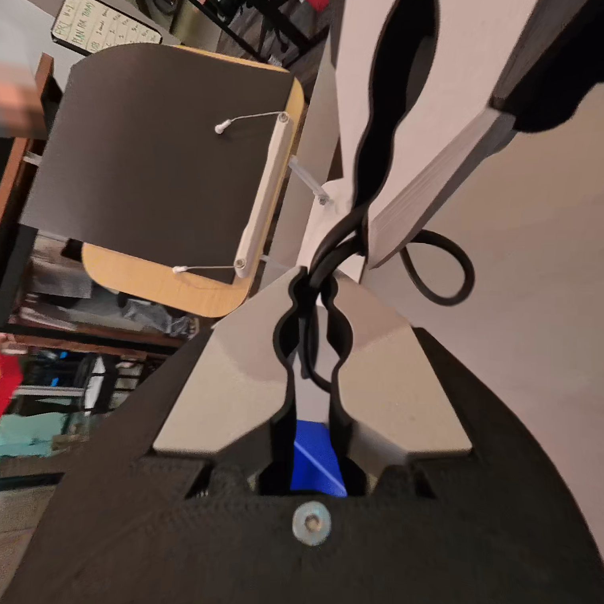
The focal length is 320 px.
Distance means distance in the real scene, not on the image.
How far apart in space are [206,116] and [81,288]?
5.919 feet

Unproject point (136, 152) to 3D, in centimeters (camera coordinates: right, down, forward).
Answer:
(-22.4, -20.4, 44.9)

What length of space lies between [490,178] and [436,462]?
15.48 inches

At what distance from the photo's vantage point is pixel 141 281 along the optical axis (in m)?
0.432

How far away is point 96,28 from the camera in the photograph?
1248mm

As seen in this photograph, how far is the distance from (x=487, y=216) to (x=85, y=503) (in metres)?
0.405

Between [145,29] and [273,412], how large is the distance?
1.802m

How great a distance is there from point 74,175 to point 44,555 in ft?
1.854

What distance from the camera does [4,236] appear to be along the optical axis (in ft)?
4.237

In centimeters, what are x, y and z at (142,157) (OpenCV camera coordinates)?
(-21.6, -19.6, 44.6)

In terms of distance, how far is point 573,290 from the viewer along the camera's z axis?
27.6 centimetres

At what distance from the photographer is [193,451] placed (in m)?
0.064

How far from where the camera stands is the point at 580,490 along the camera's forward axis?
0.245m

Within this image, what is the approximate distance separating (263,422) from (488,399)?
51mm

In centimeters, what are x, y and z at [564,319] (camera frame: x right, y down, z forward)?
(23.5, 1.6, 27.7)

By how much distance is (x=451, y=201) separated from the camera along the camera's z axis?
38.9cm

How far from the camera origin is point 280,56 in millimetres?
2677

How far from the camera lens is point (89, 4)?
1253 mm
